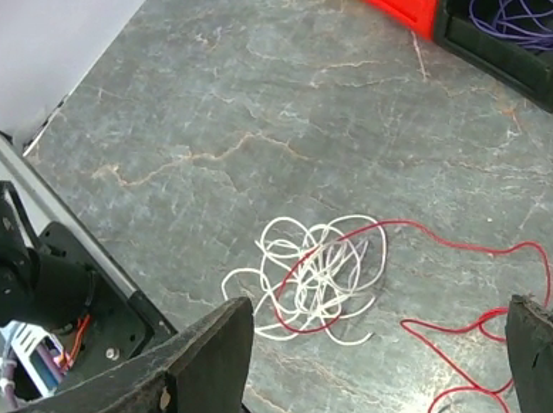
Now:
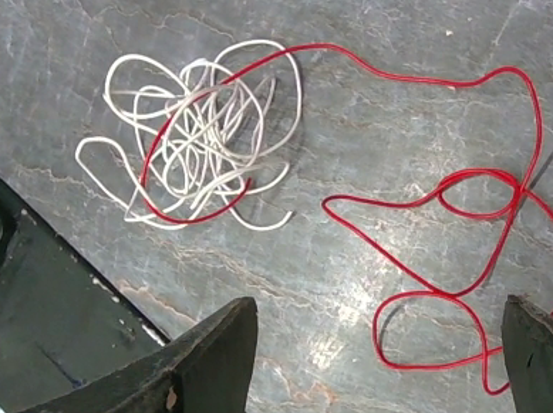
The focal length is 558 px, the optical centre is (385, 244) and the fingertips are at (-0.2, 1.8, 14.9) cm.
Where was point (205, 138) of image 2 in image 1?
[315, 277]
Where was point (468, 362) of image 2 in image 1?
out of view
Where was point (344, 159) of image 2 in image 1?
[413, 298]
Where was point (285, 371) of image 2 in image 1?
out of view
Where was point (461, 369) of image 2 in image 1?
out of view
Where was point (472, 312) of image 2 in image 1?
[502, 404]
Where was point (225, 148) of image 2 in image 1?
[332, 282]
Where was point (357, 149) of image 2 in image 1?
[423, 291]
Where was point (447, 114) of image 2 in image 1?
[486, 271]
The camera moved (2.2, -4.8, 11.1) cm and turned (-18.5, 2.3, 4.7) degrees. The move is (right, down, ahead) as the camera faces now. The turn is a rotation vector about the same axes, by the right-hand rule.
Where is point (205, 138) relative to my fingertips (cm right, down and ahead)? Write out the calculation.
Match in image 1: (315, 277)
Lens distortion: small
Corrected for the turn = (315, 277) rotated by (18.5, -2.3, -4.7) degrees = (285, 100)
Disparity in x = 285 - 205 = 80 px
Pixels from centre = 285 - 385 = -100 px
Depth = (focal length * move right - pixels from centre * move ahead) / disparity = (558 * 2.2 - (-100) * 11.1) / 80 = (1227.6 - (-1110)) / 80 = 2337.6 / 80 = 29.2 cm
Right of the camera = (x - centre x) * depth / focal length = (205 - 385) * 29.2 / 558 = -9.4 cm
Down from the camera = (y - centre y) * depth / focal length = (138 - 244) * 29.2 / 558 = -5.5 cm
From the fingertips = (right, down, depth) - fingertips = (-9.4, -5.5, 29.2) - (-0.2, 1.8, 14.9) = (-9.2, -7.3, 14.3) cm
If I closed now, would that point be between the fingertips? no
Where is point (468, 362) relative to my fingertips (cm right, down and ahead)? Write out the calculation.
Match in image 1: out of view, so can't triangulate
Depth ≈ 23.5 cm
Right of the camera = (x - centre x) * depth / focal length = (468 - 385) * 23.5 / 558 = 3.5 cm
Down from the camera = (y - centre y) * depth / focal length = (362 - 244) * 23.5 / 558 = 5.0 cm
From the fingertips = (right, down, depth) - fingertips = (3.5, 5.0, 23.5) - (-0.2, 1.8, 14.9) = (3.7, 3.2, 8.6) cm
If I closed now, would that point be between the fingertips? no
